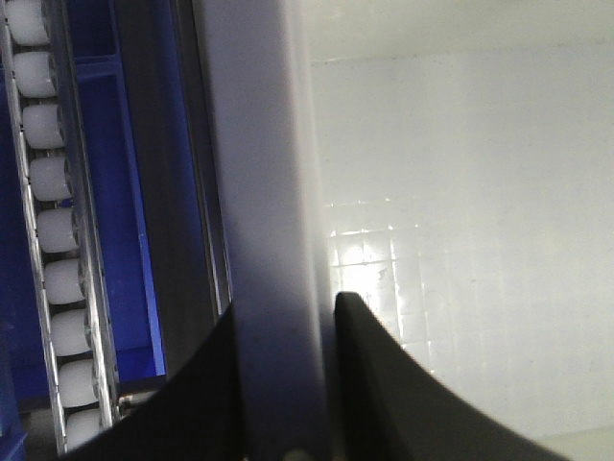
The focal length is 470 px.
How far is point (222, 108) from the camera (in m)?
0.09
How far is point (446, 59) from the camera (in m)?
0.32
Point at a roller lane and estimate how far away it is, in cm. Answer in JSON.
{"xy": [48, 231], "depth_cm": 31.6}
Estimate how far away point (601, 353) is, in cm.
31.2
